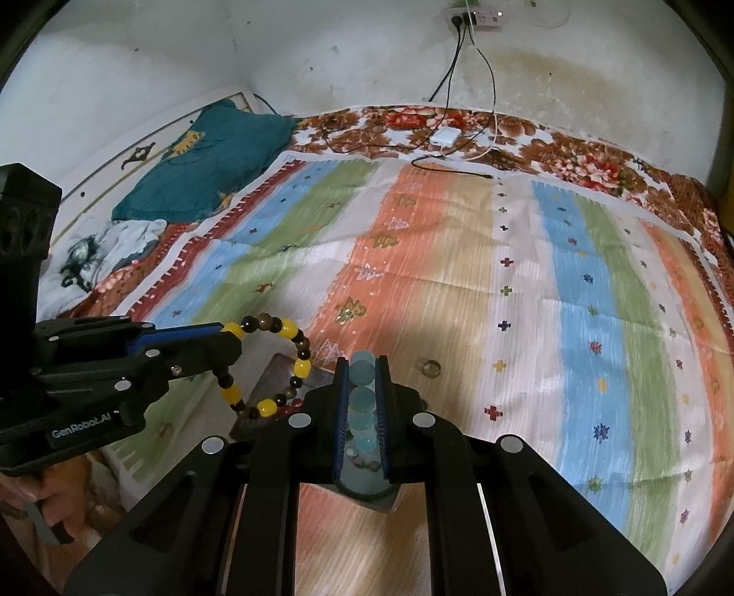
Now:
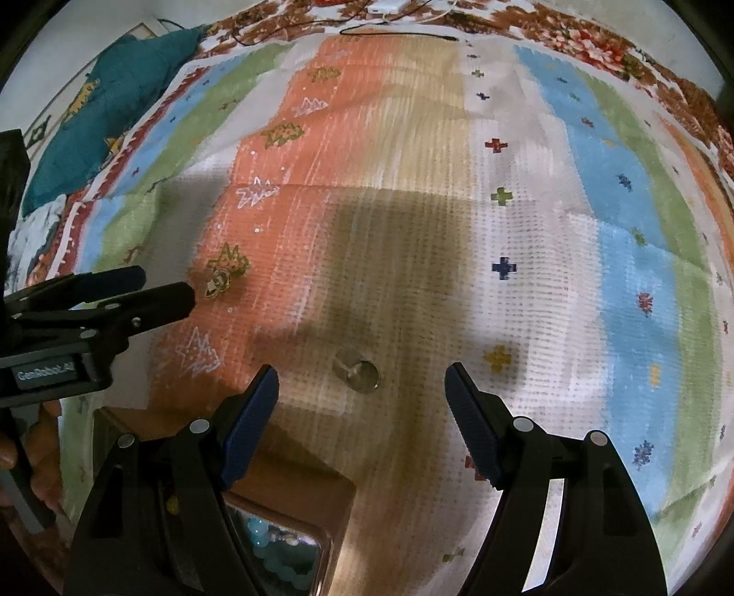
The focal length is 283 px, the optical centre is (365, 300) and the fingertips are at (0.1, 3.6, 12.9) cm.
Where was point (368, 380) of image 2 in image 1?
[433, 372]
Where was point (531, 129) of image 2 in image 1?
[529, 252]
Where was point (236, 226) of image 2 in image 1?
[356, 289]
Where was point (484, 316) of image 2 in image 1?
[492, 347]
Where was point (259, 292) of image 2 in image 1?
[374, 326]
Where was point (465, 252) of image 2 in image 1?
[484, 317]
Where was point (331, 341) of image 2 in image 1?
[414, 353]
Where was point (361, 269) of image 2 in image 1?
[431, 321]
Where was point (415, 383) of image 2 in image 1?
[457, 375]
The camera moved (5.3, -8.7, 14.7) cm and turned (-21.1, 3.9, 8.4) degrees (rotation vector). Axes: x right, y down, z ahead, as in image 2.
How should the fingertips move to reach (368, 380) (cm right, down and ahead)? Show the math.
Match in image 1: (433, 372)
Lens distortion: small
Without the rotation = (433, 372) rotated by (21.1, -3.9, -8.4) degrees = (414, 257)
Disparity in y = 257 - 380 = -123 px
Pixels from centre = 257 - 300 = -43 px
Depth = (focal length × move down - pixels from centre × move ahead) / disparity = (283 × (-8.7) - (-43) × 14.7) / (-123) = (-2462.1 - (-632.1)) / (-123) = -1830 / (-123) = 14.9 cm
Right of the camera = (x - centre x) × depth / focal length = (368 - 365) × 14.9 / 283 = 0.2 cm
Down from the camera = (y - centre y) × depth / focal length = (380 - 300) × 14.9 / 283 = 4.2 cm
From the fingertips = (right, down, depth) - fingertips = (0.2, 4.2, 14.9) - (0.1, 3.6, 12.9) = (0.1, 0.6, 2.0) cm
Would closing now pinch that exact spot? no
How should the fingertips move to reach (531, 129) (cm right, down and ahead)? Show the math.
Match in image 1: (529, 252)
Lens distortion: too large to triangulate
Depth ≈ 19.8 cm
Right of the camera ≈ 15.8 cm
Down from the camera ≈ -16.4 cm
From the fingertips = (right, down, depth) - fingertips = (15.8, -16.4, 19.8) - (0.1, 3.6, 12.9) = (15.7, -20.0, 6.9) cm
Would closing now pinch that exact spot? no
